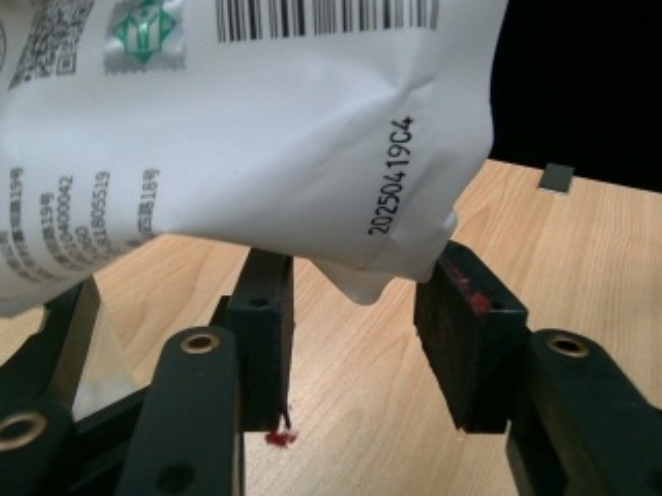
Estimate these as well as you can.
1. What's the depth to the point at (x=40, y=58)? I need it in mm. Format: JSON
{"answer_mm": 71}
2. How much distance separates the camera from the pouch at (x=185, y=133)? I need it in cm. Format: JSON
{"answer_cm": 7.0}
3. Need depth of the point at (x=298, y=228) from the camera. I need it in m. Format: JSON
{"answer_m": 0.063}
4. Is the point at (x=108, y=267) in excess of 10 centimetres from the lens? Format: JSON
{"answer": true}
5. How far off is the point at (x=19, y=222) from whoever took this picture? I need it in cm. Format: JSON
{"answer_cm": 7.0}
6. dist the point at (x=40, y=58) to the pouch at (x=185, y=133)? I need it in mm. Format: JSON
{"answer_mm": 28}
